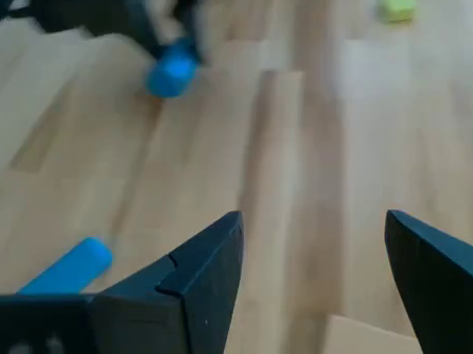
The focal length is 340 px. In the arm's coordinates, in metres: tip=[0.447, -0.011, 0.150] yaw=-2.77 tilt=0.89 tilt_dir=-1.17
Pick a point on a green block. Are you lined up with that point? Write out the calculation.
Green block: pixel (397, 3)
Going straight down, the gripper lands at: (307, 302)
Error right in the image ≈ 0.106 m
Error up in the image ≈ 0.302 m
Image right, in the arm's axes = (cos(yaw), sin(yaw)) = (cos(-2.77), sin(-2.77)) = (-0.932, -0.363)
Image up, in the arm's axes = (-sin(yaw), cos(yaw)) = (0.363, -0.932)
Move = error right × image right + error up × image up = 0.106 × (-0.932, -0.363) + 0.302 × (0.363, -0.932) = (0.011, -0.320) m
Goal = tip + move = (0.447, -0.011) + (0.011, -0.320) = (0.458, -0.331) m
Length of the move = √(0.011² + (-0.320)²) = 0.320 m
Lined up (within 0.02 m)? 0.320 ≥ 0.02, so no
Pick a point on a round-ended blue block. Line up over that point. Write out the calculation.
Round-ended blue block: pixel (171, 75)
Going straight down, the gripper lands at: (307, 302)
Error right in the image ≈ -0.112 m
Error up in the image ≈ 0.175 m
Image right, in the arm's axes = (cos(yaw), sin(yaw)) = (cos(-2.77), sin(-2.77)) = (-0.932, -0.363)
Image up, in the arm's axes = (-sin(yaw), cos(yaw)) = (0.363, -0.932)
Move = error right × image right + error up × image up = -0.112 × (-0.932, -0.363) + 0.175 × (0.363, -0.932) = (0.168, -0.122) m
Goal = tip + move = (0.447, -0.011) + (0.168, -0.122) = (0.615, -0.133) m
Length of the move = √(0.168² + (-0.122)²) = 0.208 m
Already lined up (within 0.02 m)? 0.208 ≥ 0.02, so no
